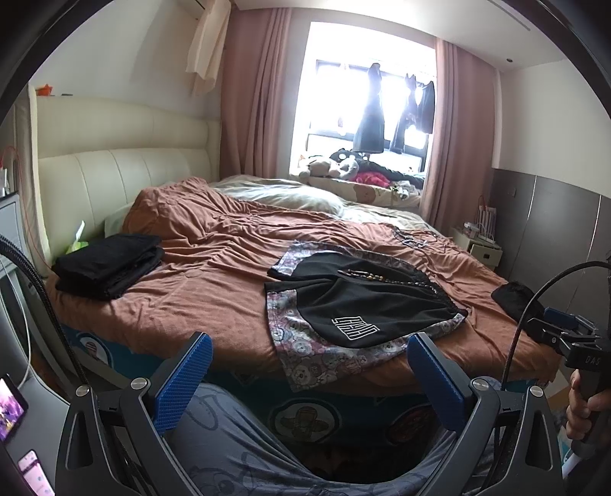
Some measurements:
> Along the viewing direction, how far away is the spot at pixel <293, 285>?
About 0.567 meters
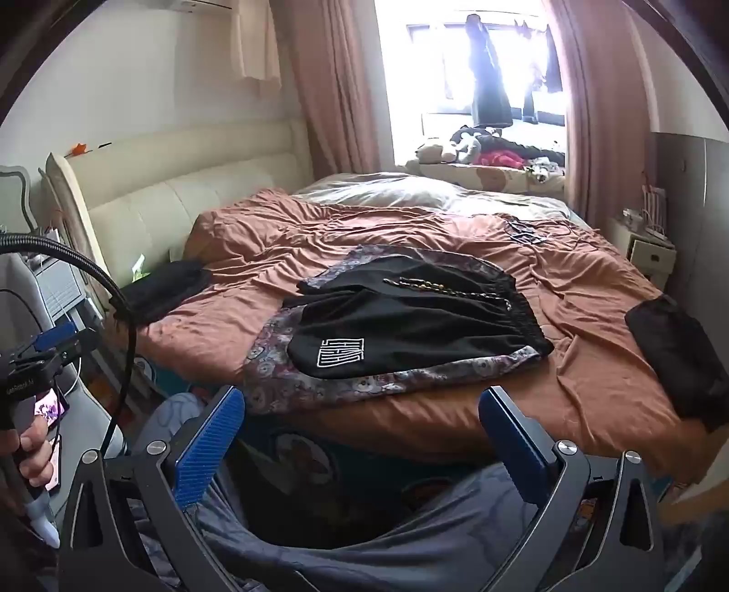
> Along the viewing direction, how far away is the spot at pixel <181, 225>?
About 1.075 meters
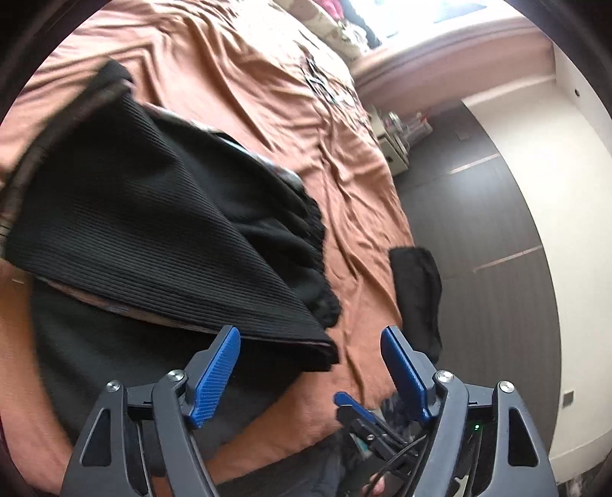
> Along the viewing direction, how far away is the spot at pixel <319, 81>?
About 0.518 meters
